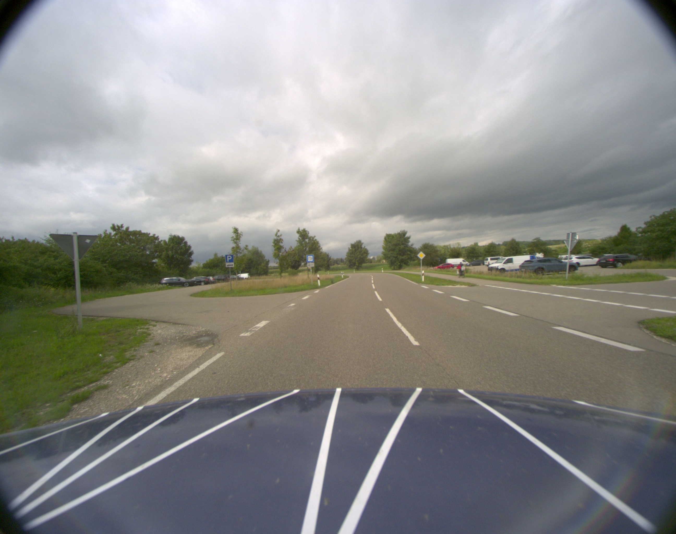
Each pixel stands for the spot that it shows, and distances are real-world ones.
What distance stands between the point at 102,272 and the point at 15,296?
10.1 m

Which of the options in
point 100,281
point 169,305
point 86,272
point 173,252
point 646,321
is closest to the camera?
point 646,321

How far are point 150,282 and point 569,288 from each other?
4637 centimetres

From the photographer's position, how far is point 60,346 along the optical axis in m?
5.64

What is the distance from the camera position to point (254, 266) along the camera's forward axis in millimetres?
74649

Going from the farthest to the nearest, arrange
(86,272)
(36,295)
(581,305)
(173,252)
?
(173,252) > (86,272) > (36,295) > (581,305)

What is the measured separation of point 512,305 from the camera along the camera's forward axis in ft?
31.0

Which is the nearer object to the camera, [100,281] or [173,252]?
[100,281]

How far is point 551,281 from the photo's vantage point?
1778 cm

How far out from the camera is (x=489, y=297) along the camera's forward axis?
38.2 feet

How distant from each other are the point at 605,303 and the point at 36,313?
1042 inches

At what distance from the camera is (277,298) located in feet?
44.3

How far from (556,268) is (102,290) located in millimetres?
41489

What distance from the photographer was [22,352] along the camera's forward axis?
18.3ft

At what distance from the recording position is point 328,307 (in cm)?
962

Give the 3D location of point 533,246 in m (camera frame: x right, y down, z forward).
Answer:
(34.75, -4.23, 42.46)

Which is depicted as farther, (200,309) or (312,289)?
(312,289)

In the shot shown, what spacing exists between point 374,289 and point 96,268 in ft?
88.3

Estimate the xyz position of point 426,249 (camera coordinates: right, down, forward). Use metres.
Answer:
(27.68, -6.27, 75.38)

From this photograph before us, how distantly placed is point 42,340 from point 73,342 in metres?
1.59

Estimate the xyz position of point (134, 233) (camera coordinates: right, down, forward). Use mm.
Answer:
(-31468, -5505, 36471)

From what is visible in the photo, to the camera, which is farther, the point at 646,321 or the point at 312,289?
the point at 312,289

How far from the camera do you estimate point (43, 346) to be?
6053 mm
